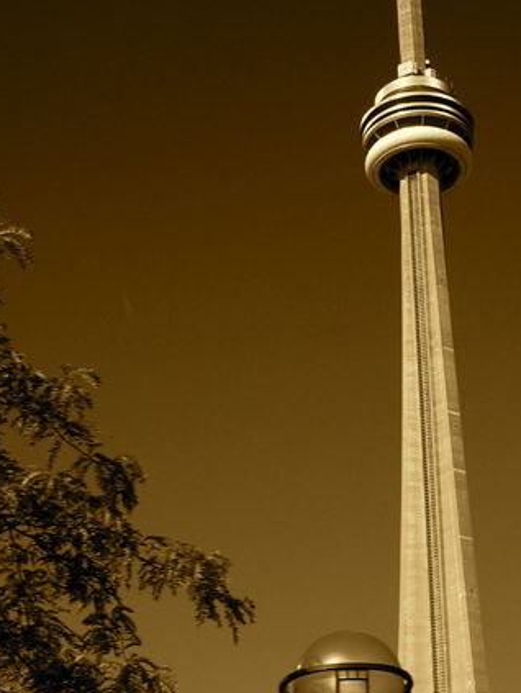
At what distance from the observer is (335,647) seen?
5.31m

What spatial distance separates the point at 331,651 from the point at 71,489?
194cm

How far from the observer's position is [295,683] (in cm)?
535

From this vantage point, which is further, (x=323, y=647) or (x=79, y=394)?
(x=79, y=394)

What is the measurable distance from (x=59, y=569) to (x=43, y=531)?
231mm

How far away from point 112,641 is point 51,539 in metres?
0.68

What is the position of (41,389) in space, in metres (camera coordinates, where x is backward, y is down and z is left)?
(-6.93, 0.24, 1.21)

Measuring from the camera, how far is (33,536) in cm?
666

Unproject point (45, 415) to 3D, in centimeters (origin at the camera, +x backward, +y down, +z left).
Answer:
(-693, 39, 120)

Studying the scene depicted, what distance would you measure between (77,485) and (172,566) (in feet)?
2.49

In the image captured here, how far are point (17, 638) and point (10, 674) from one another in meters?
0.38

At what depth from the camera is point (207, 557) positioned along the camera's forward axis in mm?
6961

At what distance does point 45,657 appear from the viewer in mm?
6529

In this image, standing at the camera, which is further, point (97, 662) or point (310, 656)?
point (97, 662)

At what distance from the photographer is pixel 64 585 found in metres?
6.73

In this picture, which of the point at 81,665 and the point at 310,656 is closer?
the point at 310,656

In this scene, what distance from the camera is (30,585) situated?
6637mm

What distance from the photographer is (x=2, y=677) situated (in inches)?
272

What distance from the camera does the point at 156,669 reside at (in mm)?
6935

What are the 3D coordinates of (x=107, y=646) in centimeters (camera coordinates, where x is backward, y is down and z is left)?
(-678, 165, 85)

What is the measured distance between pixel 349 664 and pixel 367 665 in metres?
0.08
